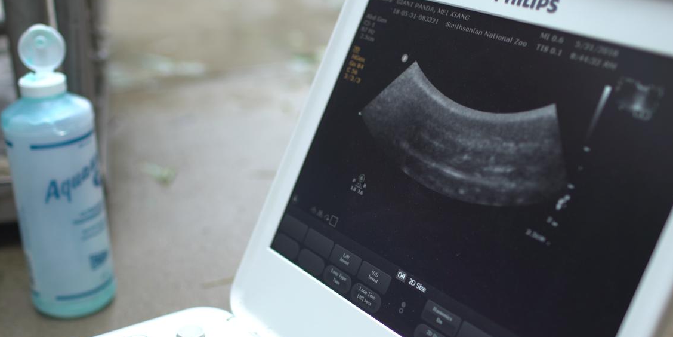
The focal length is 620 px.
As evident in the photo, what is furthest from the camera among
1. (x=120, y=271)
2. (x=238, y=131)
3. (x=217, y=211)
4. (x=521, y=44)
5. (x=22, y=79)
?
(x=238, y=131)

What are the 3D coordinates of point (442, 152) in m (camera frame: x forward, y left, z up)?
(0.46, -0.08, 0.01)

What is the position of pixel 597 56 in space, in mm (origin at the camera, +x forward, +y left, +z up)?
(390, -163, 70)

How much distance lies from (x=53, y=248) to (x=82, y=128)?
14cm

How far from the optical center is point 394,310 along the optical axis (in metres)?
0.46

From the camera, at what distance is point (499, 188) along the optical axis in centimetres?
42

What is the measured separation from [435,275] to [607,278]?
119mm

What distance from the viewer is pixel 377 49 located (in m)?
0.51

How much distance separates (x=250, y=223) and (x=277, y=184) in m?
0.35

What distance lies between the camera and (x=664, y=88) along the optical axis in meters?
0.36

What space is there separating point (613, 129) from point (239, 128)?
2.93ft

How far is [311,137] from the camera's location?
1.78 feet

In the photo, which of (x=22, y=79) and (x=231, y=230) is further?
(x=231, y=230)

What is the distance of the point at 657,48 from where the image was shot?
36 cm

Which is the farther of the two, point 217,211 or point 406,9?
point 217,211

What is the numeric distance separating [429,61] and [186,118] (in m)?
0.84

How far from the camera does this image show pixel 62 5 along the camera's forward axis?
728 millimetres

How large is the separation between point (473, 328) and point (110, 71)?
122cm

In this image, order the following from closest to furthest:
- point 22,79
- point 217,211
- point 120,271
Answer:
point 22,79, point 120,271, point 217,211

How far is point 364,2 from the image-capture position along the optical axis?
531 millimetres

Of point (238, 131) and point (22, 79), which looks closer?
point (22, 79)

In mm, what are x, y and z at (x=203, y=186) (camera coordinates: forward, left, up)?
(990, 211, -29)

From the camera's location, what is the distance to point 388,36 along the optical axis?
1.66ft
